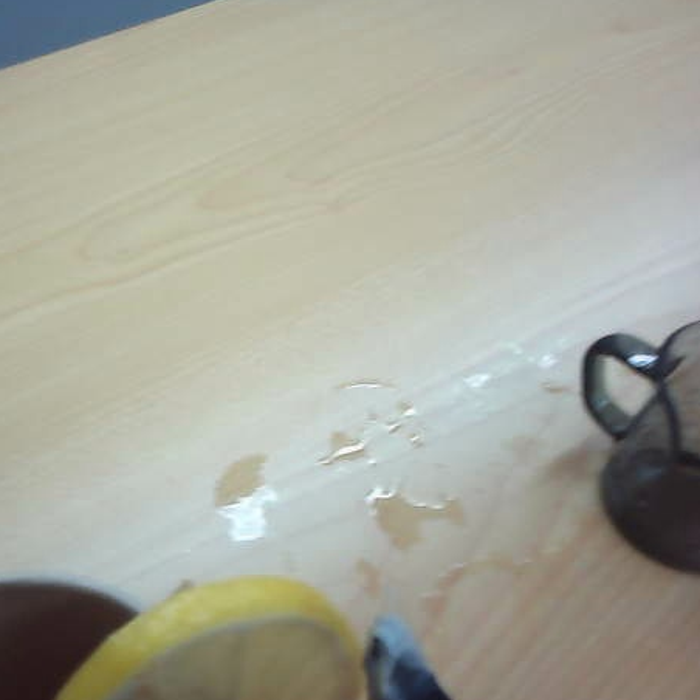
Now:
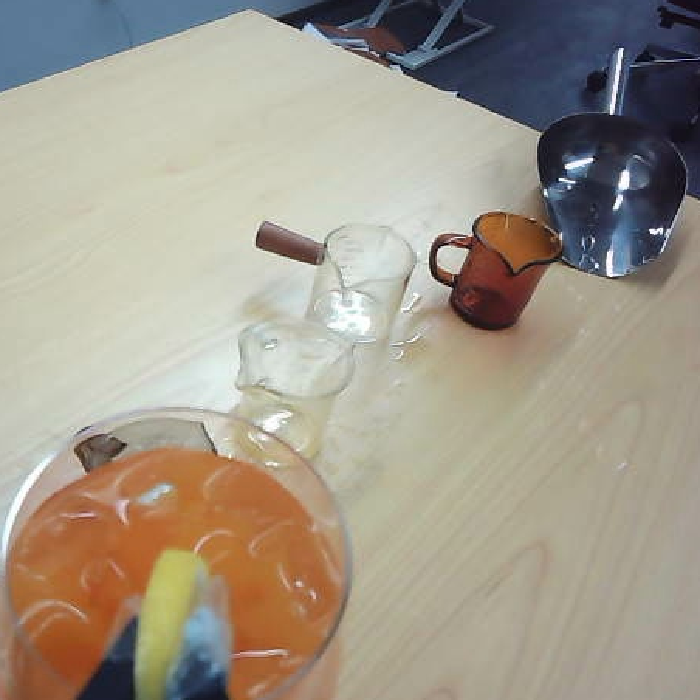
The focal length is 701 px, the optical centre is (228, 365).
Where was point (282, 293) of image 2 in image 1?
out of view
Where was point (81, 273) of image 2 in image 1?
[516, 146]
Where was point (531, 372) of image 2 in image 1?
out of view
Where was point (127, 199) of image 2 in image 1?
[565, 60]
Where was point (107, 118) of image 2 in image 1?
out of view
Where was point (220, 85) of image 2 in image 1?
out of view
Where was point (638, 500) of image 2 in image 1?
out of view
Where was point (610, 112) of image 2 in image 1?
out of view
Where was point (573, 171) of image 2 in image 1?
out of view
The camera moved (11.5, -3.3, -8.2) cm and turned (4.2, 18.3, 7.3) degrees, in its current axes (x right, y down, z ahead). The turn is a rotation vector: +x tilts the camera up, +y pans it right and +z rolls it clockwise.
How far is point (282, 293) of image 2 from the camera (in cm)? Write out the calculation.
In image 1: out of view, so can't triangulate
Estimated depth ≈ 49.8 cm
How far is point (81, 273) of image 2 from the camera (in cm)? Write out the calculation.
In image 1: (516, 146)
Lens distortion: small
With the camera's turn undone = (516, 146) rotated by (-4.2, -18.3, -7.3) degrees = (251, 196)
Shift in x = 251 - 81 = 170 px
Pixels from centre = 251 - 228 = 23 px
Depth = (focal length * move right - pixels from centre * move ahead) / shift = (701 * 11.5 - 23 * (-8.2)) / 170 = (8061.5 - (-188.6)) / 170 = 8250.1 / 170 = 48.5 cm
